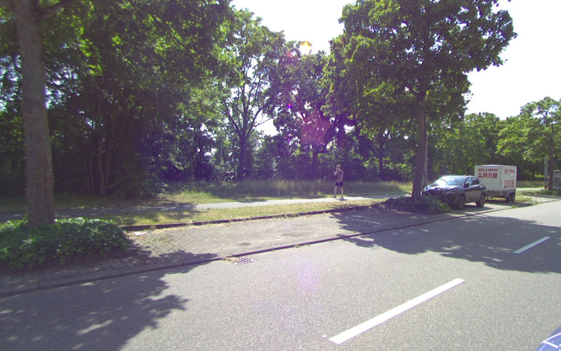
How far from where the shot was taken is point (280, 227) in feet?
31.2

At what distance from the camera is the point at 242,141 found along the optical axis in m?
29.9

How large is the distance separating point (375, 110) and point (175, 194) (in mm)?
10334

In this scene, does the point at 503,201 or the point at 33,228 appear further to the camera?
the point at 503,201

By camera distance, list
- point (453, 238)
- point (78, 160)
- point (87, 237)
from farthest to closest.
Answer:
point (78, 160) > point (453, 238) > point (87, 237)

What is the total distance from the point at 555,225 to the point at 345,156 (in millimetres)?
26079

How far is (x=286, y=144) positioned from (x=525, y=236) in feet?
108

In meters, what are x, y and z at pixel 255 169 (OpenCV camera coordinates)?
(-2.36, -0.58, 32.08)

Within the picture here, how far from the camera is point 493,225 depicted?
35.1 ft

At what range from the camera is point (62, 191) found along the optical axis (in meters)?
15.0

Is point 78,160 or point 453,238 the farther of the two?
point 78,160

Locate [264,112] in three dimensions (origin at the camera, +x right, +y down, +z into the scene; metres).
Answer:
(-1.50, -5.71, 31.63)

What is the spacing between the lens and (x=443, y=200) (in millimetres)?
15031

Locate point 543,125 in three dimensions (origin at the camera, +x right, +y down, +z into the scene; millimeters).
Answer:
(24985, -4614, 31309)

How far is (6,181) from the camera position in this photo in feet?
46.9

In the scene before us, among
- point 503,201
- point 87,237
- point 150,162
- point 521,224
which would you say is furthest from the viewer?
point 503,201

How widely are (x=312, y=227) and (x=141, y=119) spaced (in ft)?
30.5

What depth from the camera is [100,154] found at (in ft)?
45.3

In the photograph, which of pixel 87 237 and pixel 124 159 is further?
pixel 124 159

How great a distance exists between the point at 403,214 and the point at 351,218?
9.10 feet

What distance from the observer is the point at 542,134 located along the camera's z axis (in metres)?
32.3

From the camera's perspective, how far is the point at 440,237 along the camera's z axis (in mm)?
8551

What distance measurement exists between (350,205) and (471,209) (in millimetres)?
6399
